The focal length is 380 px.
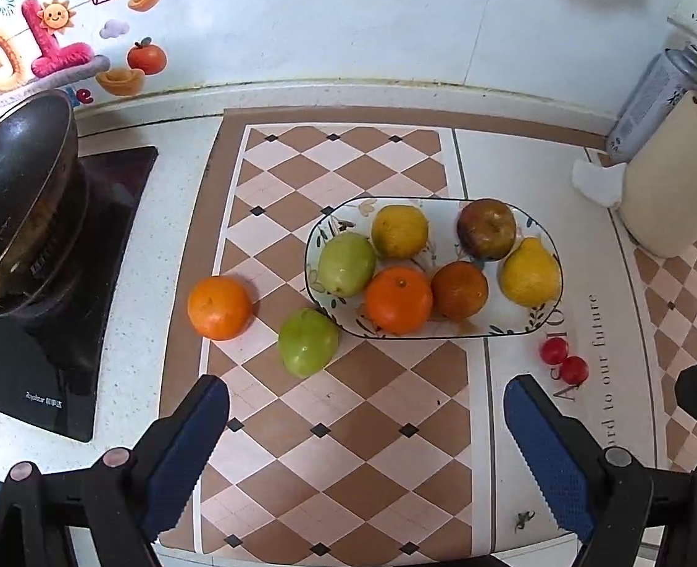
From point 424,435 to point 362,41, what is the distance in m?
0.46

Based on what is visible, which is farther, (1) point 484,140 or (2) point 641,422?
(1) point 484,140

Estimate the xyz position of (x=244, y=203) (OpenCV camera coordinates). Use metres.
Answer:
(-0.125, -0.095, 0.437)

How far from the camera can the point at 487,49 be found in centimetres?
40.3

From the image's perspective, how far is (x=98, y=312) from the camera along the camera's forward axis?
375 mm

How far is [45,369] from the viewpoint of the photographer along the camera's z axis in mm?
344

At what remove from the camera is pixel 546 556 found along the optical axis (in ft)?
2.79

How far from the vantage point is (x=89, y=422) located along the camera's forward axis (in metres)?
0.33

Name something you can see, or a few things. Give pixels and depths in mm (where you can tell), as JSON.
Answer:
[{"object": "black wok", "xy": [0, 204]}, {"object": "spray can", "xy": [652, 99], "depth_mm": 354}, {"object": "cream utensil holder", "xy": [683, 178], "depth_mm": 306}, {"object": "patterned oval plate", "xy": [510, 325], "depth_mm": 357}, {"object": "green fruit", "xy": [307, 342], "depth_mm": 324}]

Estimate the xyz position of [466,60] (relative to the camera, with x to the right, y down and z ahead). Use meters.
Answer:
(0.155, -0.298, 0.424)

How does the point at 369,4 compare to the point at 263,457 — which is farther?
the point at 369,4

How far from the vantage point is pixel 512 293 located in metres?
0.35

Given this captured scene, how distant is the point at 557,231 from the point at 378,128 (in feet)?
0.91

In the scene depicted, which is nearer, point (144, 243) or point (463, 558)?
point (463, 558)

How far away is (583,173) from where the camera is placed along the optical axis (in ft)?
1.48

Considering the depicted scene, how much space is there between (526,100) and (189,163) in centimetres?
49.0

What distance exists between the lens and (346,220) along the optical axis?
406 millimetres

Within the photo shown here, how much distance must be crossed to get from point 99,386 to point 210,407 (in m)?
0.35
